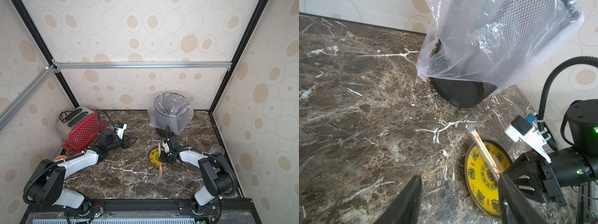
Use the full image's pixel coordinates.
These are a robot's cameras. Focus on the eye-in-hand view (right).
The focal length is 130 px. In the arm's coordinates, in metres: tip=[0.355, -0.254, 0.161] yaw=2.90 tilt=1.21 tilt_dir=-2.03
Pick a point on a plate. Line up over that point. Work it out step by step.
Plate: pixel (478, 183)
Where the gripper would land: (411, 201)
Error right in the image: about 0.128 m
Error up in the image: about 0.036 m
Image right, in the arm's axes = (cos(yaw), sin(yaw)) = (cos(2.90), sin(2.90)) = (-0.971, 0.239)
Image up, in the arm's axes = (-sin(yaw), cos(yaw)) = (-0.239, -0.971)
Move = error right * image right + error up * image up = 0.128 * (-0.971, 0.239) + 0.036 * (-0.239, -0.971) = (-0.133, -0.004) m
New position = tip + move = (0.355, -0.254) + (-0.133, -0.004) = (0.222, -0.258) m
Length of the move = sqrt((-0.133)^2 + (-0.004)^2) = 0.133 m
Lined up to begin with (within 0.02 m)? 0.133 >= 0.02, so no
